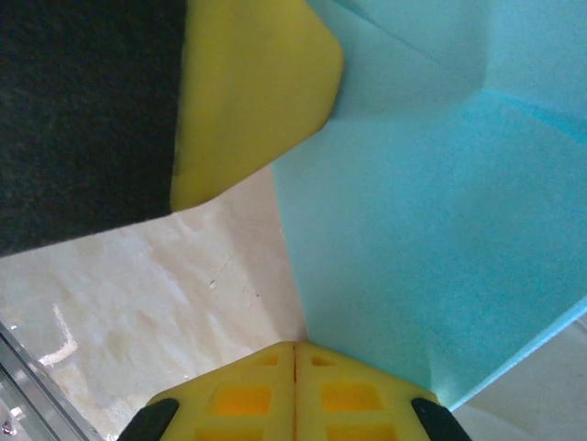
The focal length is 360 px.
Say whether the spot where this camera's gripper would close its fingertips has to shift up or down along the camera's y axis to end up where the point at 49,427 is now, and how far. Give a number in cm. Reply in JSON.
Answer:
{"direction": "down", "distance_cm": 8.8}

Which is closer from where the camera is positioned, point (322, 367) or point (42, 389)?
point (322, 367)

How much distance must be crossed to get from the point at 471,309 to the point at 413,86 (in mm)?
42

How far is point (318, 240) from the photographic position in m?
0.083

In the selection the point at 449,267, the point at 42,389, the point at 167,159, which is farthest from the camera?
the point at 42,389

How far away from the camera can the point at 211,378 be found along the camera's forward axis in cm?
7.1

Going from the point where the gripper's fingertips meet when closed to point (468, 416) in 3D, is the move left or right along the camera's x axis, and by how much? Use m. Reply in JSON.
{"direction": "right", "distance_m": 0.035}

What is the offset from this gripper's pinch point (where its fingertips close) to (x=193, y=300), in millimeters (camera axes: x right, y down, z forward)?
(-32, -11, 20)

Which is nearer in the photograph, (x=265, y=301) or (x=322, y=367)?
(x=322, y=367)

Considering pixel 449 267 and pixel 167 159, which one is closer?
pixel 167 159

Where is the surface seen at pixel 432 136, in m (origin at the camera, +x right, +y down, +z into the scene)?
(0.025, -0.016, 0.065)

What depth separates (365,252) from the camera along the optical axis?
0.255 feet

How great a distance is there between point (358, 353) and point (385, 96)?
0.056 metres

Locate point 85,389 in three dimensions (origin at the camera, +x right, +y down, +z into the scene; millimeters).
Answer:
(-101, 80, 173)

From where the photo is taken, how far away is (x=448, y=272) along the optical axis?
68 millimetres

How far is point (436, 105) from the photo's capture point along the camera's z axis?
0.210 ft

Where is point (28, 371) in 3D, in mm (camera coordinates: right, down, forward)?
(-158, 88, 213)

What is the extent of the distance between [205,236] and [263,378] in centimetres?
4.6

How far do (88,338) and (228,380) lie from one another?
120 mm

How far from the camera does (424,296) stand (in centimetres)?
7.2

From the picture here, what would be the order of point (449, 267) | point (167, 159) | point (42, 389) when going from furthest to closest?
point (42, 389) → point (449, 267) → point (167, 159)

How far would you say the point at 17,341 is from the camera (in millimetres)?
211

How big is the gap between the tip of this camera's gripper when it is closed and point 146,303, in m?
0.064

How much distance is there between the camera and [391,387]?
6.8 cm

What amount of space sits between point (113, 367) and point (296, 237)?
0.117 meters

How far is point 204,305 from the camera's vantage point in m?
0.111

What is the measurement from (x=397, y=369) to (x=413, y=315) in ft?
0.046
